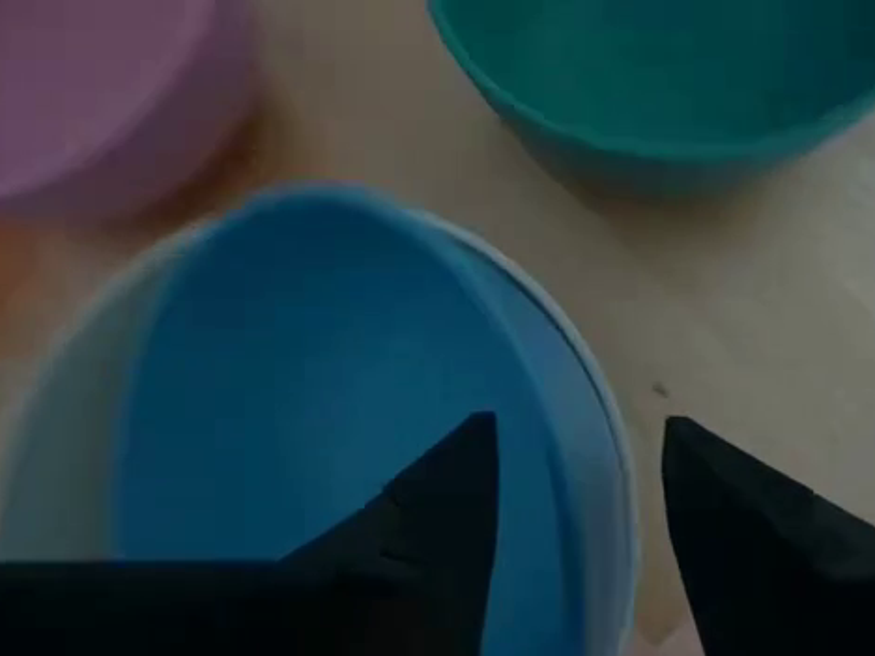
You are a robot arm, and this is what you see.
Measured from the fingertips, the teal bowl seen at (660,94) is 15.9 cm away.
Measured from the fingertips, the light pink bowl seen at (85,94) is 27.4 cm away.
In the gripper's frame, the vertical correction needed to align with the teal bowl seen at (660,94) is 6.2 cm up.
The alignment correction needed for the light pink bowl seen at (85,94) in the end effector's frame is 19.7 cm to the left and 6.4 cm up.
